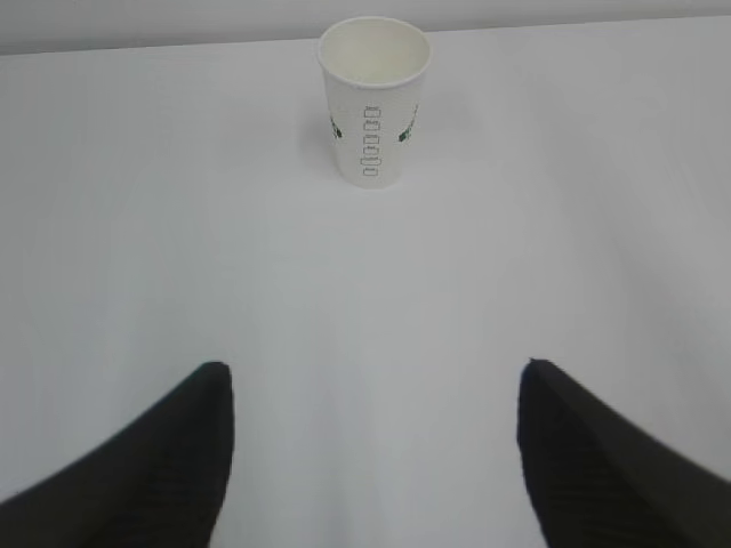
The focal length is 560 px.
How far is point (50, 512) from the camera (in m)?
0.066
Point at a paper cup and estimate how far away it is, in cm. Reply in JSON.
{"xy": [374, 102], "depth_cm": 40.3}
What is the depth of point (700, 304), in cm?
41.6
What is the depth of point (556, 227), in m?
0.462
